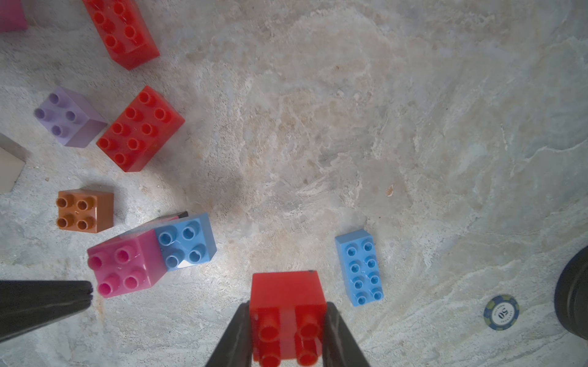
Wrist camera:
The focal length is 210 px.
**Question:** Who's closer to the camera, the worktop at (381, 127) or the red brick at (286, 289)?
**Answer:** The red brick.

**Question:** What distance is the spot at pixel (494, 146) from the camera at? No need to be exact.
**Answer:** 21 centimeters.

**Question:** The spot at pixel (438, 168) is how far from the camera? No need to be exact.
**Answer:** 21 centimeters.

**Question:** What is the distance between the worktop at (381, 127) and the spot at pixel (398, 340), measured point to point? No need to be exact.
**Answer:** 22 centimeters.

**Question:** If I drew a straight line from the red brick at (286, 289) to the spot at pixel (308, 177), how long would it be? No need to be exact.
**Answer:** 13 centimeters.

